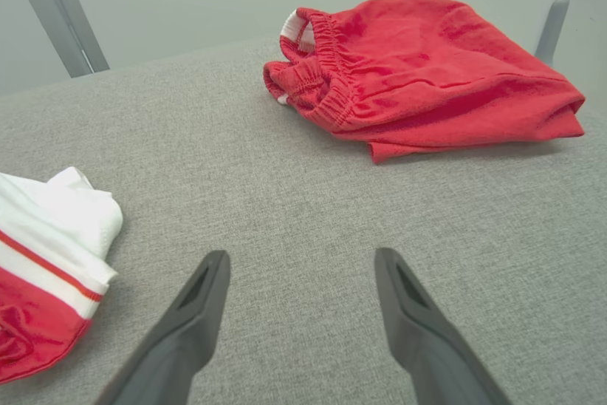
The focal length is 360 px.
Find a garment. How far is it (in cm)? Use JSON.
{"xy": [405, 75], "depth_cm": 22.1}
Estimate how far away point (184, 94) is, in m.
0.303
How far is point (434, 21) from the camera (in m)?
0.299
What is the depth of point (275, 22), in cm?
66.6
